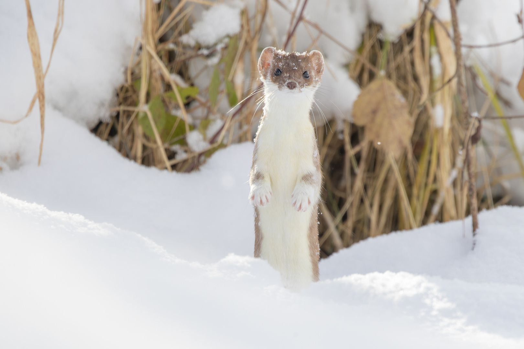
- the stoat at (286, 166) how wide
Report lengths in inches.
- I'd put it at 2.0 in.
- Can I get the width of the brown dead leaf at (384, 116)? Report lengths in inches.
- 2.0 in wide.
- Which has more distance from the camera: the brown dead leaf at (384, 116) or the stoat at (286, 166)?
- That's the brown dead leaf.
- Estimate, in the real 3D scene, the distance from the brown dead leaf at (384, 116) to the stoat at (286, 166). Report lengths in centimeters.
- ~18.7 cm
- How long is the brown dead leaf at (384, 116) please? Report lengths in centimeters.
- Around 7.6 cm long.
